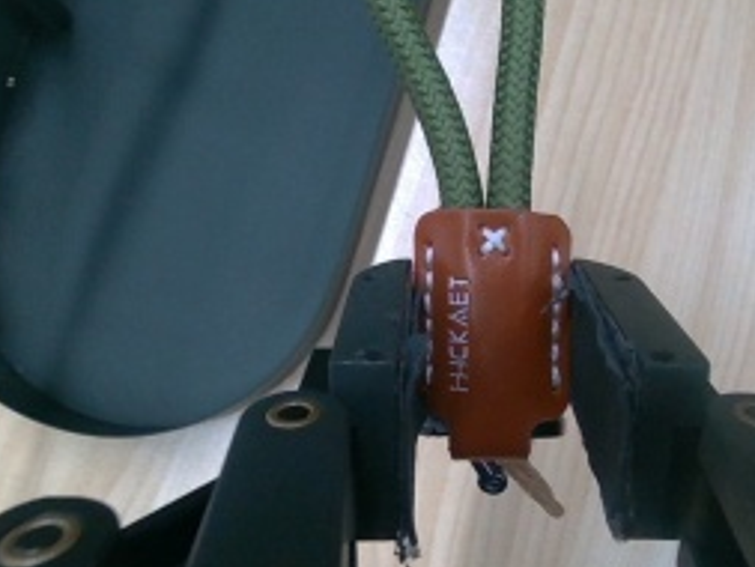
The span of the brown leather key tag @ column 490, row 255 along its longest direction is 0.037 meters.
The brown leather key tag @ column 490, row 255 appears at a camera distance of 0.095 meters.
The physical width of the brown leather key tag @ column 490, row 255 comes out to 0.021 meters.
